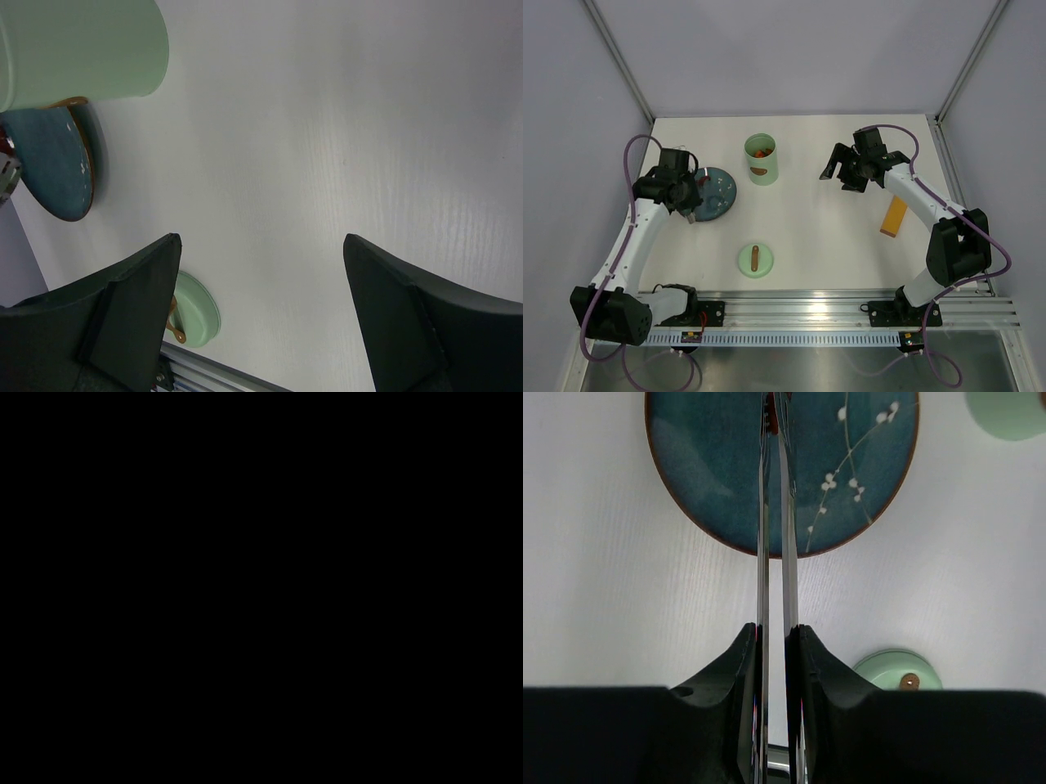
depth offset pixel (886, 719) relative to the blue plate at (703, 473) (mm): -229
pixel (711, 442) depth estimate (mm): 263
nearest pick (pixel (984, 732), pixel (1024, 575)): pixel (984, 732)
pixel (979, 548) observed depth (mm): 313
